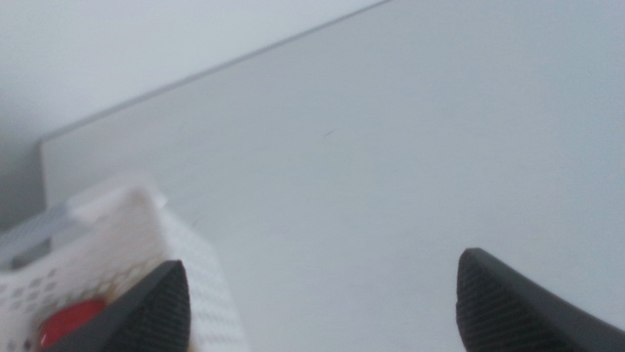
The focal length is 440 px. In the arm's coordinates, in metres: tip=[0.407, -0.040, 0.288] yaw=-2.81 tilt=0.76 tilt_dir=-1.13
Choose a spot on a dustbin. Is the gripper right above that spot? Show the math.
Dustbin: pixel (107, 243)
Where the gripper would land: (355, 334)
Offset right in the picture ≈ -0.171 m
Offset up in the picture ≈ 0.063 m
Picture right, in the arm's axes = (cos(yaw), sin(yaw)) = (cos(-2.81), sin(-2.81)) = (-0.946, -0.326)
Picture up, in the arm's axes = (-sin(yaw), cos(yaw)) = (0.326, -0.946)
Move = offset right * picture right + offset up * picture up = -0.171 * (-0.946, -0.326) + 0.063 * (0.326, -0.946) = (0.182, -0.004) m
New position = tip + move = (0.407, -0.040) + (0.182, -0.004) = (0.589, -0.044) m
Length of the move = sqrt(0.182^2 + (-0.004)^2) = 0.182 m
Lined up (within 0.02 m)? 0.182 >= 0.02, so no
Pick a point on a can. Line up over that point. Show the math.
Can: pixel (67, 321)
Where the gripper would land: (355, 334)
Offset right in the picture ≈ -0.230 m
Offset up in the picture ≈ 0.016 m
Picture right, in the arm's axes = (cos(yaw), sin(yaw)) = (cos(-2.81), sin(-2.81)) = (-0.946, -0.326)
Picture up, in the arm's axes = (-sin(yaw), cos(yaw)) = (0.326, -0.946)
Move = offset right * picture right + offset up * picture up = -0.230 * (-0.946, -0.326) + 0.016 * (0.326, -0.946) = (0.223, 0.060) m
New position = tip + move = (0.407, -0.040) + (0.223, 0.060) = (0.630, 0.020) m
Length of the move = sqrt(0.223^2 + 0.060^2) = 0.231 m
Lined up already (within 0.02 m)? 0.231 >= 0.02, so no
